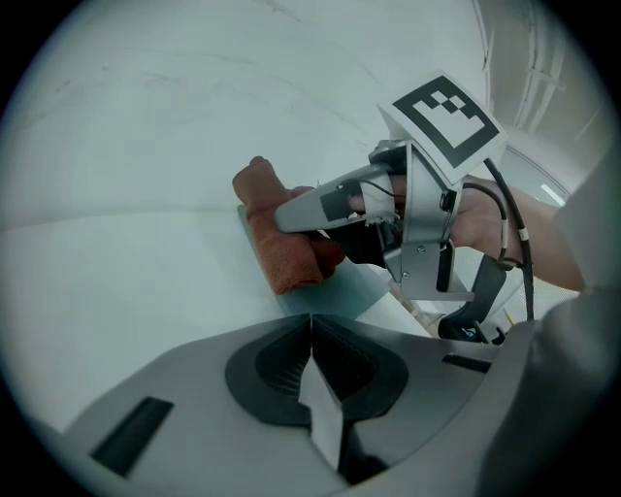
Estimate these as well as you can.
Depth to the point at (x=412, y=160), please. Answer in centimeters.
approx. 6.5 centimeters
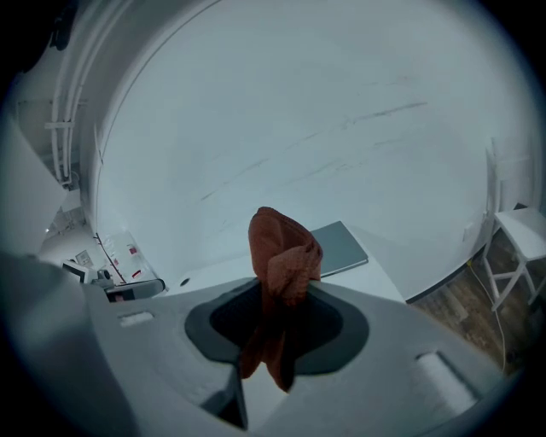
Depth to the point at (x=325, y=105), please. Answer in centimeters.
approx. 33.0 centimeters
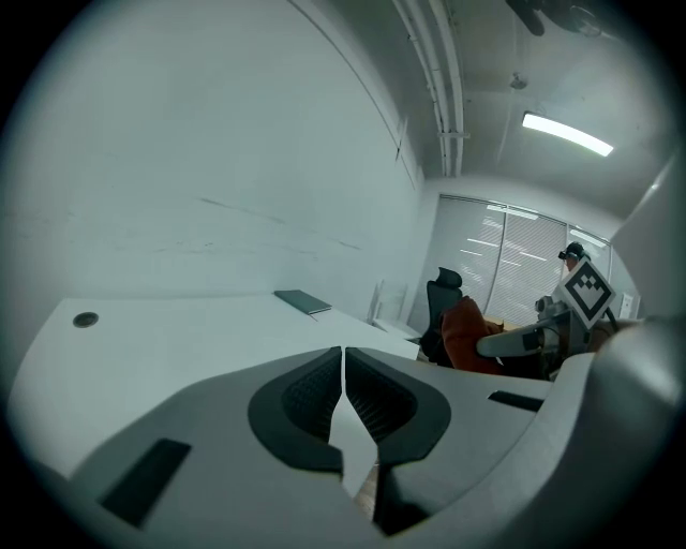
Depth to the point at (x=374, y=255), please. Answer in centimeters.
approx. 152.2 centimeters
